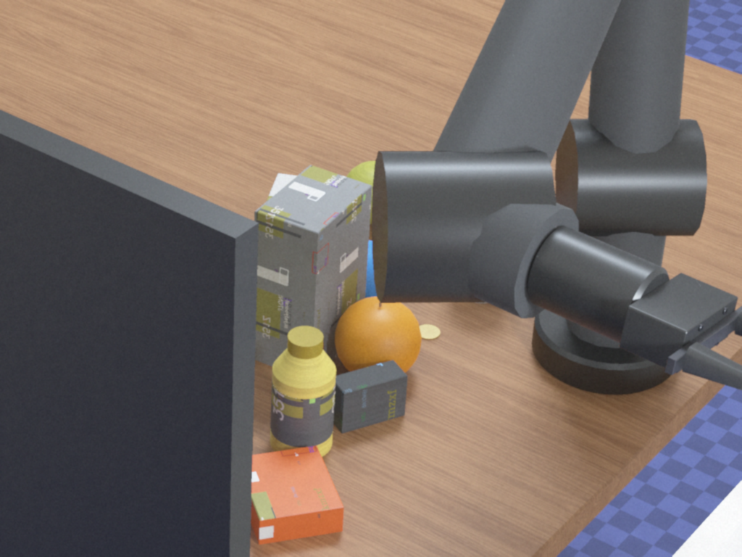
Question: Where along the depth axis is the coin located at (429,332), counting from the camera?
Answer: 1.93 meters

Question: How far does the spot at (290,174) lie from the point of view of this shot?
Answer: 2.16 meters

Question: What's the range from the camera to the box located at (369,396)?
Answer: 1.79 meters

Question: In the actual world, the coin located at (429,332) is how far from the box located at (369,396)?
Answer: 0.16 meters

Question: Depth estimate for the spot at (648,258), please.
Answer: 1.82 meters

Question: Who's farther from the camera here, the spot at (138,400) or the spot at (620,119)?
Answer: The spot at (620,119)

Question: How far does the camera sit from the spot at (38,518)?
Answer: 1.32 meters

